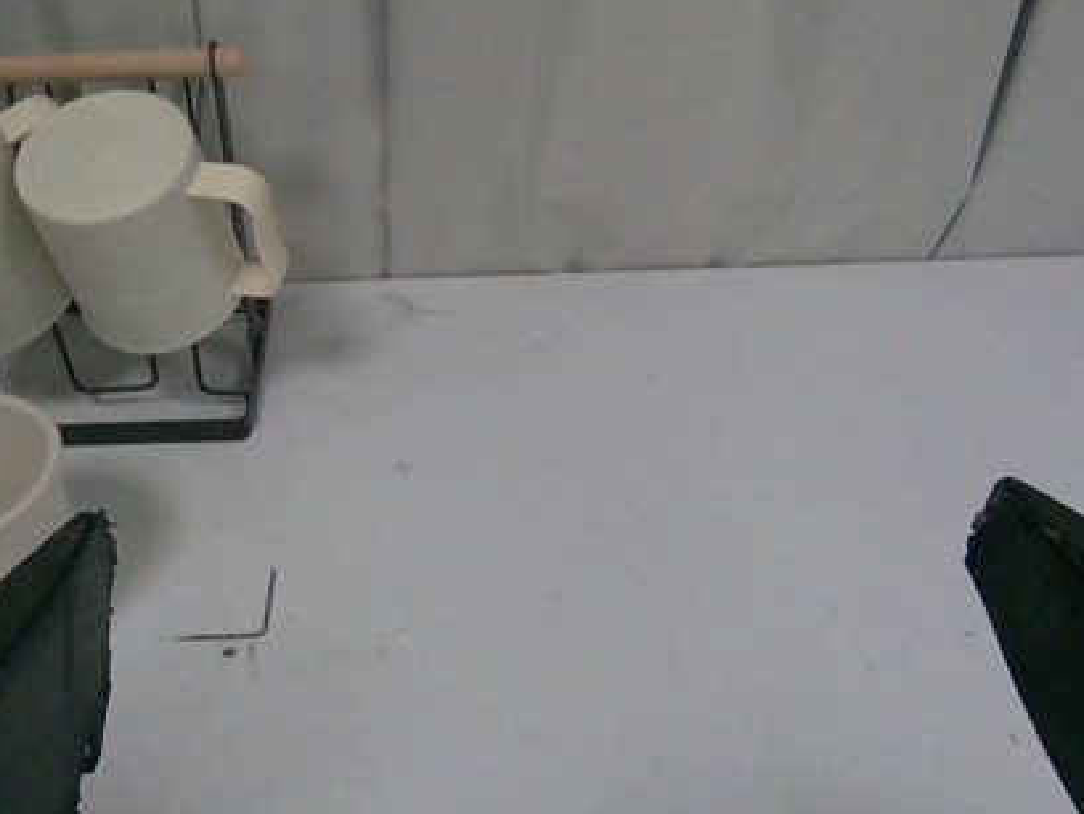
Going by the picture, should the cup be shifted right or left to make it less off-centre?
right
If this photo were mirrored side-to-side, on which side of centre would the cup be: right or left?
right
